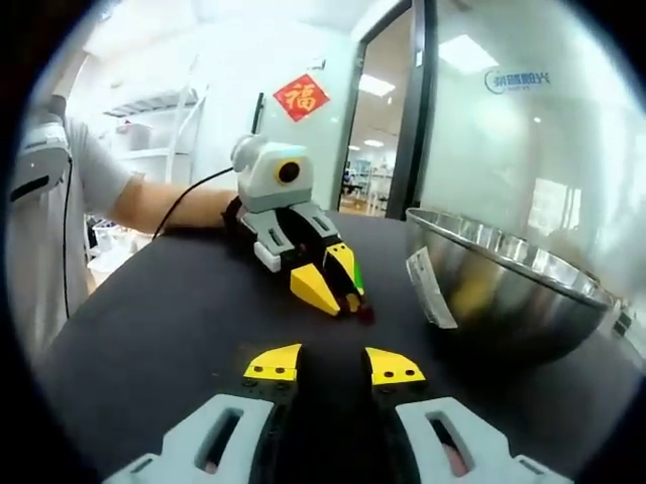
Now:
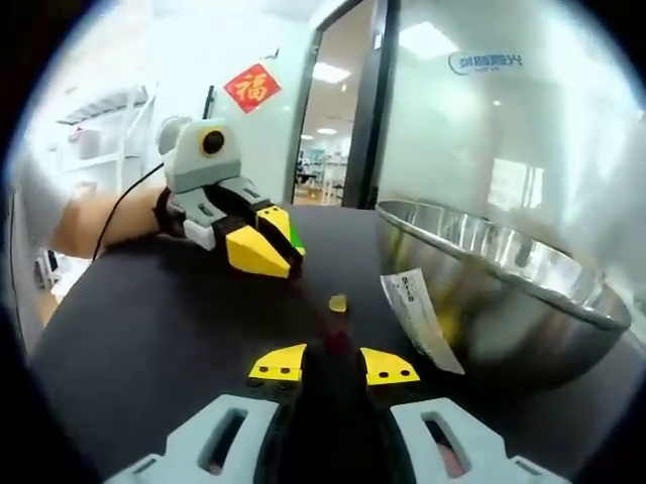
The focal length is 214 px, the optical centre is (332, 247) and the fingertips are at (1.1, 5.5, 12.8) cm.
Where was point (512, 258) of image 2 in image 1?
[520, 260]
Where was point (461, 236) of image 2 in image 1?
[478, 240]
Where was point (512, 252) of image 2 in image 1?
[520, 256]
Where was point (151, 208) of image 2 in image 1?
[220, 212]
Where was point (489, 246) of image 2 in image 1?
[499, 250]
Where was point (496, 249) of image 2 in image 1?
[506, 253]
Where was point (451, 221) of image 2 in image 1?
[467, 226]
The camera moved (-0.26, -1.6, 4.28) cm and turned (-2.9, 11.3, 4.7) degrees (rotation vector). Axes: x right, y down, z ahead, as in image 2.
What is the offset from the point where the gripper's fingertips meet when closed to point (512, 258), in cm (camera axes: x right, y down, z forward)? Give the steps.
Same point in image 1: (520, 260)
Lens distortion: too large to triangulate
Depth ≈ 14.1 cm
Right of the camera ≈ 16.1 cm
Down from the camera ≈ 1.0 cm
Offset = (right, down, depth) - fingertips = (16.1, 1.0, 14.1) - (1.1, 5.5, 12.8) = (15.0, -4.5, 1.3) cm
Between the fingers? no
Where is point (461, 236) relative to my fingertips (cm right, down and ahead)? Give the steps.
Same point in image 1: (478, 240)
Lens distortion: too large to triangulate
Depth ≈ 16.1 cm
Right of the camera ≈ 11.2 cm
Down from the camera ≈ -1.0 cm
Offset = (right, down, depth) - fingertips = (11.2, -1.0, 16.1) - (1.1, 5.5, 12.8) = (10.1, -6.5, 3.3) cm
Between the fingers? no
